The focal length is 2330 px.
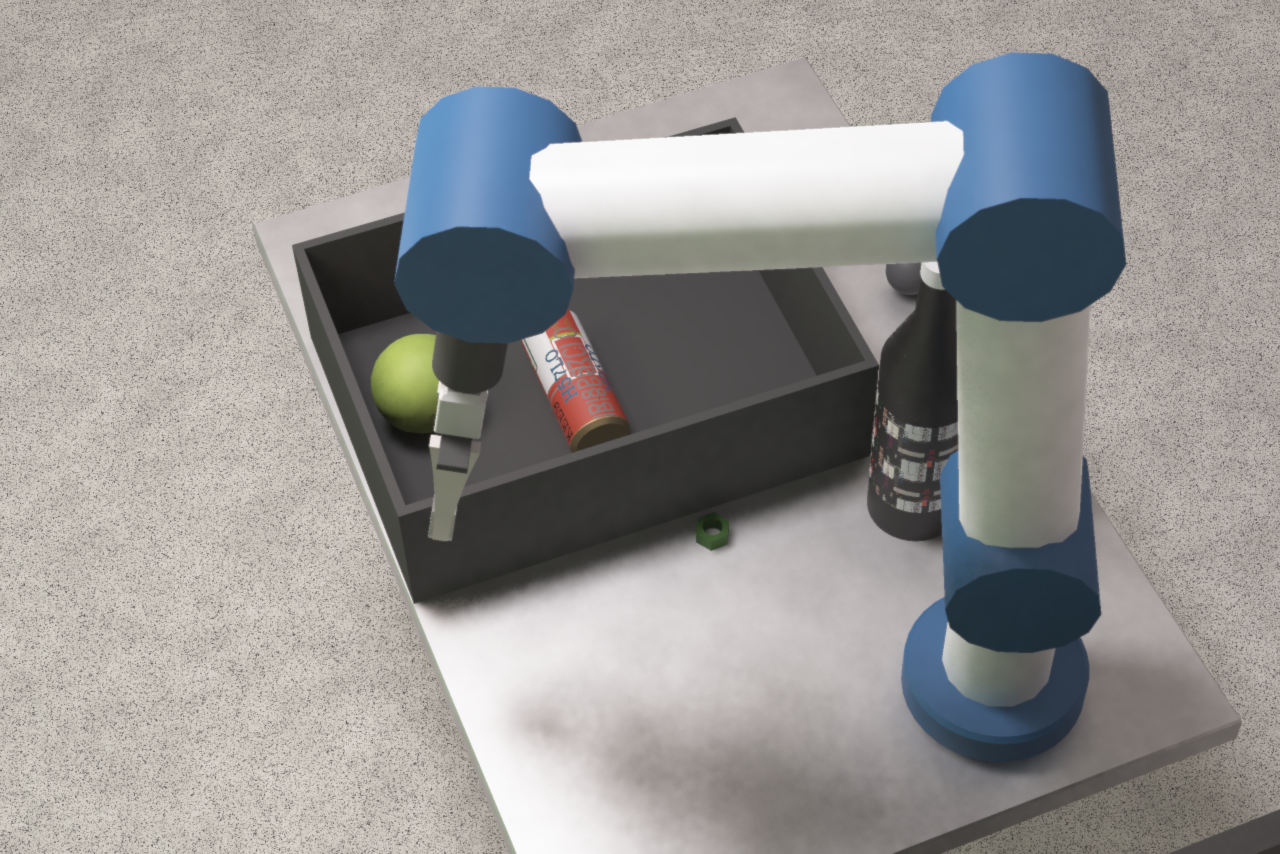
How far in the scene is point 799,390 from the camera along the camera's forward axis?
183.9 cm

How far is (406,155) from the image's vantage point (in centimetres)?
309.6

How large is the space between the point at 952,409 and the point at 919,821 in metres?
0.309

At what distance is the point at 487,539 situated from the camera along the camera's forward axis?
1.836 meters

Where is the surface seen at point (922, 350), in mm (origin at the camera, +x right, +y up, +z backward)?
(210, 57, -1729)

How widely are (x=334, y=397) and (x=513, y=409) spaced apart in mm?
154

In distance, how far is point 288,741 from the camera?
8.372ft

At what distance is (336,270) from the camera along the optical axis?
1.975 metres

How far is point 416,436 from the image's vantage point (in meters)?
1.966

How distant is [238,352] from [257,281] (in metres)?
0.118

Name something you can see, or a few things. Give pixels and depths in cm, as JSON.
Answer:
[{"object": "can", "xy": [576, 385], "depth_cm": 192.9}, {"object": "bottle", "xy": [915, 415], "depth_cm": 176.5}]

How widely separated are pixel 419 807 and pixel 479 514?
0.779m

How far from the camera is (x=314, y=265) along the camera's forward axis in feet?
6.433

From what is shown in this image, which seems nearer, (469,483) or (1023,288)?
(1023,288)

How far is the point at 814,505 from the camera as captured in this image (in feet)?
6.290

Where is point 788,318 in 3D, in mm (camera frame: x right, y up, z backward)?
(129, 94, -2027)

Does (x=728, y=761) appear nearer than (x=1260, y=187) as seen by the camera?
Yes

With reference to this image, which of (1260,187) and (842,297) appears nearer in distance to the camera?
(842,297)
